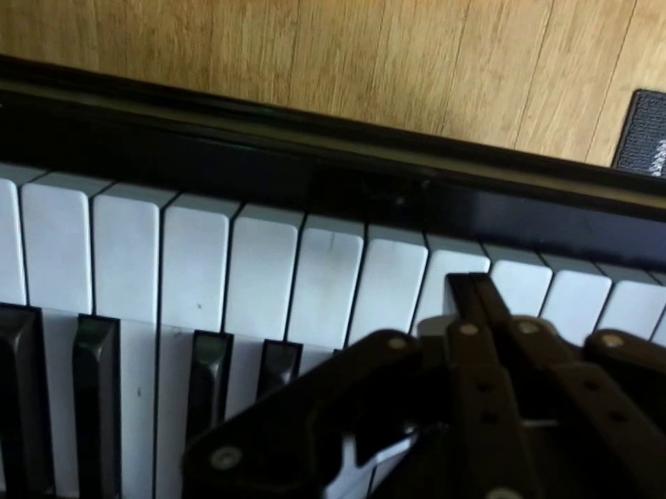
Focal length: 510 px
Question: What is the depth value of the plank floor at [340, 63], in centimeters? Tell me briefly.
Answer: 85.9 centimeters.

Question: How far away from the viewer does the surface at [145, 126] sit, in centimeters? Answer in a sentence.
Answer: It's about 19.2 centimeters away.

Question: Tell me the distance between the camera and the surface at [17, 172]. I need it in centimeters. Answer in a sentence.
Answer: The depth is 18.9 centimeters.

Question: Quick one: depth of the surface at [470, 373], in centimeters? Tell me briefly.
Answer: Roughly 9.9 centimeters.

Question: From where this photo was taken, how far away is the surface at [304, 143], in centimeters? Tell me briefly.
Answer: 19.8 centimeters.

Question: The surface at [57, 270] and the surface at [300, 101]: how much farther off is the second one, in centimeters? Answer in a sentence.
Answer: The surface at [300, 101] sits 70.8 centimeters further back.

